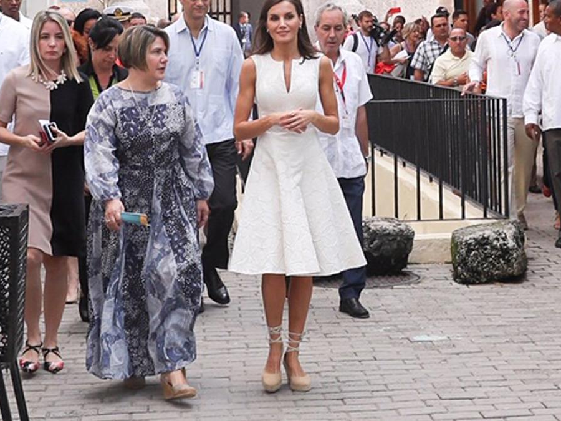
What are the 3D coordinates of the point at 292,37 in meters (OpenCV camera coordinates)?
(0.06, -0.87, 7.53)

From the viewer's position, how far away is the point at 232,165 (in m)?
9.73

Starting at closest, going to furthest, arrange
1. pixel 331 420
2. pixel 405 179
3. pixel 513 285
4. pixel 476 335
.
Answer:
pixel 331 420 < pixel 476 335 < pixel 513 285 < pixel 405 179

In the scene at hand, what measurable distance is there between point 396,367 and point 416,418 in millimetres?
1093

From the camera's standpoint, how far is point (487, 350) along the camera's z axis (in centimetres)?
840

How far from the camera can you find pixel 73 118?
817 cm

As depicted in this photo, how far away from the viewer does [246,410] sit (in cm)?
721

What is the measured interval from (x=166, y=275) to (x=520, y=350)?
2.23 m

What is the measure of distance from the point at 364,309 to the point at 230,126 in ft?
4.81

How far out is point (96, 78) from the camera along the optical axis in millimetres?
9234

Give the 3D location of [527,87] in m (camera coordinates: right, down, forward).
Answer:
(2.07, -1.04, 12.57)

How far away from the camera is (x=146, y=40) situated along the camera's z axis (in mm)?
7362

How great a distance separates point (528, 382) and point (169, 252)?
1.95m

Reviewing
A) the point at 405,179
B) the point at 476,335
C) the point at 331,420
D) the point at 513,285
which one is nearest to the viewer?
the point at 331,420

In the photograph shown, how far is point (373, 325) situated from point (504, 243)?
1.85m

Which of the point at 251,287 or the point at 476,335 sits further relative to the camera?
the point at 251,287

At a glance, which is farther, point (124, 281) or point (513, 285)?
point (513, 285)

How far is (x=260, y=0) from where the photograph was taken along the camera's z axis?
143ft

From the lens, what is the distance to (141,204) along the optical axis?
24.3 ft

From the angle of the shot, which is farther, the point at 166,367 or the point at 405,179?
the point at 405,179

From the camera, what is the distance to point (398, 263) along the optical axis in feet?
35.7

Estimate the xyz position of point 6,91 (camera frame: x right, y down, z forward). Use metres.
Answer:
(-1.48, -0.64, 8.03)

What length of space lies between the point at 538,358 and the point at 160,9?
26246 millimetres
